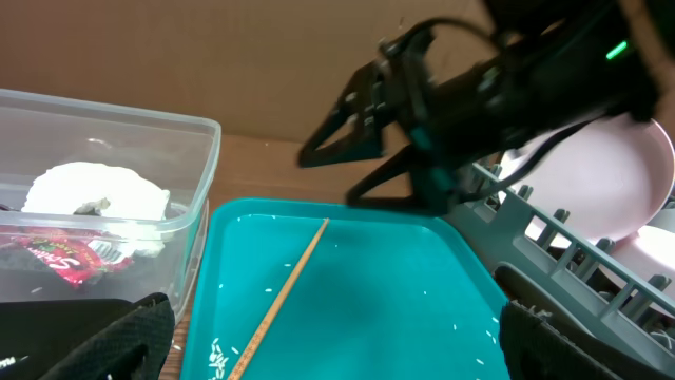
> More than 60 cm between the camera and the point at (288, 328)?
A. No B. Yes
A
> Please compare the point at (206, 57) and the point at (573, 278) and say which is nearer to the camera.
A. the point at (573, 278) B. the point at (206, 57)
A
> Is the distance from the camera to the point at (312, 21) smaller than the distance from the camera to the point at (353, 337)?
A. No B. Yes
A
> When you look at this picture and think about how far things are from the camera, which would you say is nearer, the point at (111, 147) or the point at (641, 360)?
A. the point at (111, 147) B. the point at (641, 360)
B
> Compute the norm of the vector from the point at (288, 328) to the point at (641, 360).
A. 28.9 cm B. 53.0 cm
A
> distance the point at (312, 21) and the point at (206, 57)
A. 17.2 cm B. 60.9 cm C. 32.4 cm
A
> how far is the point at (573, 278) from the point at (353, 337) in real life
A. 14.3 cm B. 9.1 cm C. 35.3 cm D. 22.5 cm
D
